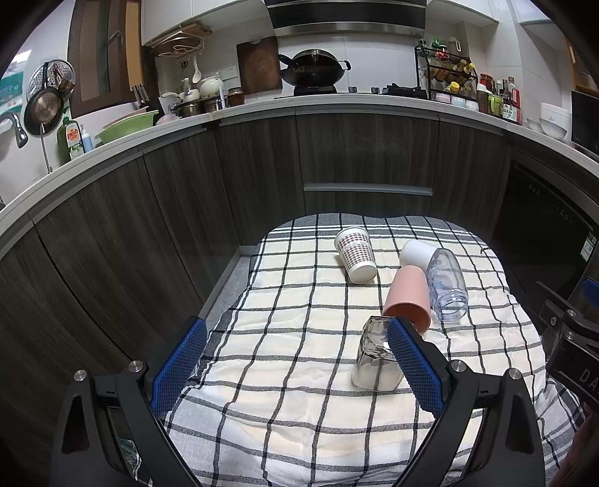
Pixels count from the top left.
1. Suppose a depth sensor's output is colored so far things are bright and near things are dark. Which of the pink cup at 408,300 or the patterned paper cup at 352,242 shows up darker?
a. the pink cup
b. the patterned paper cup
a
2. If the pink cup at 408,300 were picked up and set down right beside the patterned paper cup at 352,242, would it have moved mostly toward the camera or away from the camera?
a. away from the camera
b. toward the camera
a
